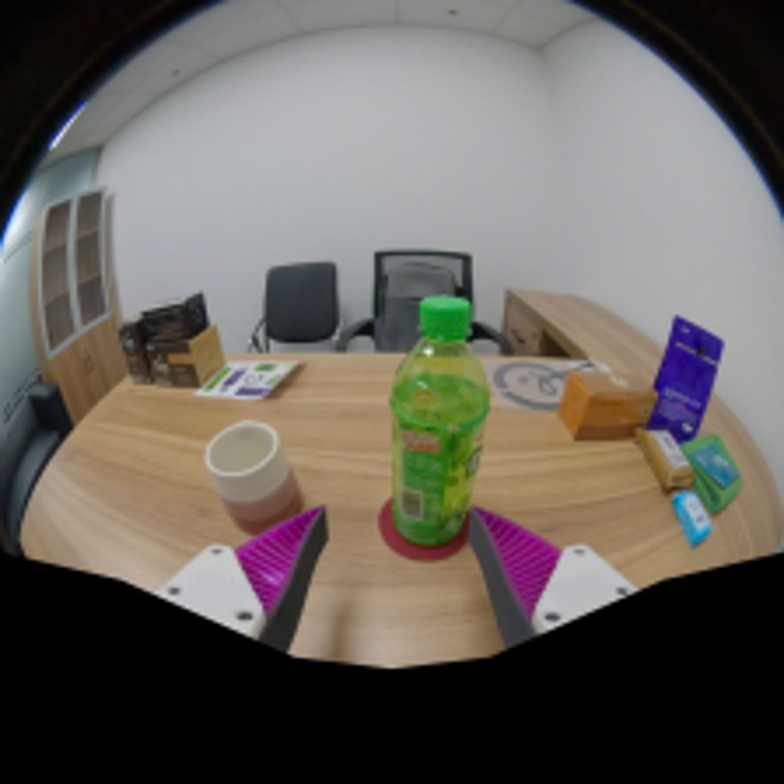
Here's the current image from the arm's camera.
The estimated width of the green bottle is 2 inches.
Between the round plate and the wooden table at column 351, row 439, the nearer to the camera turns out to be the wooden table.
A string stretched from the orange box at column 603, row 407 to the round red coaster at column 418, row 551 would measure 12 inches.
